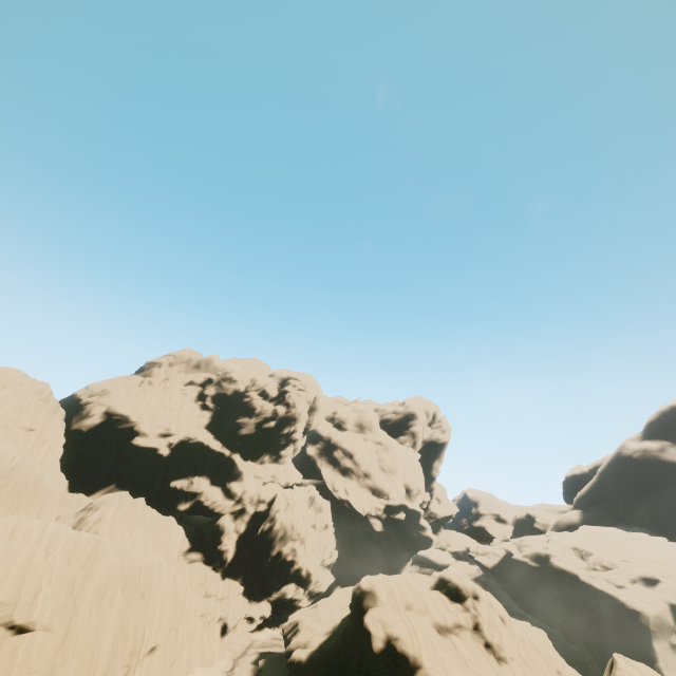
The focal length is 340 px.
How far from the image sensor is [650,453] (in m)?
73.2

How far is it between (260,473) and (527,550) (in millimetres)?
46042

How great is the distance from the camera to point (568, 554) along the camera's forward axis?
53.5m

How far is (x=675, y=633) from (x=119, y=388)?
261 ft

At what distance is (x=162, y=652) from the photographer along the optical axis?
27281 millimetres

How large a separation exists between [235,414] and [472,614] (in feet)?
140

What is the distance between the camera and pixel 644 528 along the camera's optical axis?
63094 millimetres

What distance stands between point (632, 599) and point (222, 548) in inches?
2047

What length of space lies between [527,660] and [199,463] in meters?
45.0

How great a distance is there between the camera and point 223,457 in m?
52.7

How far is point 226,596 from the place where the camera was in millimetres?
41875

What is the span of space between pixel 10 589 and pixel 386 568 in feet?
182

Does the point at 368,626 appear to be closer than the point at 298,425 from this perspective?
Yes

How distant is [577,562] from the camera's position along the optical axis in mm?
51312

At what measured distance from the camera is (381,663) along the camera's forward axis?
24.9 meters

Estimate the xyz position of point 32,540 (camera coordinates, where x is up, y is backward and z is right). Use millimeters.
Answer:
(-14269, -23844, -21571)

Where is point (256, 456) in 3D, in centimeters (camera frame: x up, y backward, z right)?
(-1946, -5534, -1340)

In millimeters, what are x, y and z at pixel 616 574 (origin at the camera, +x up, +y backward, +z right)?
(-32914, -47125, 38804)

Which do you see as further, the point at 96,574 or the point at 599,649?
the point at 599,649

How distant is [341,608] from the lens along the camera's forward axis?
3441 cm

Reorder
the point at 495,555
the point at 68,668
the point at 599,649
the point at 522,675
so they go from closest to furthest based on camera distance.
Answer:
the point at 68,668 → the point at 522,675 → the point at 599,649 → the point at 495,555

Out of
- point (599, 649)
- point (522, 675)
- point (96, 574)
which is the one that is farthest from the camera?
point (599, 649)

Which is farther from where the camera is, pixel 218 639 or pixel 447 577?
pixel 218 639
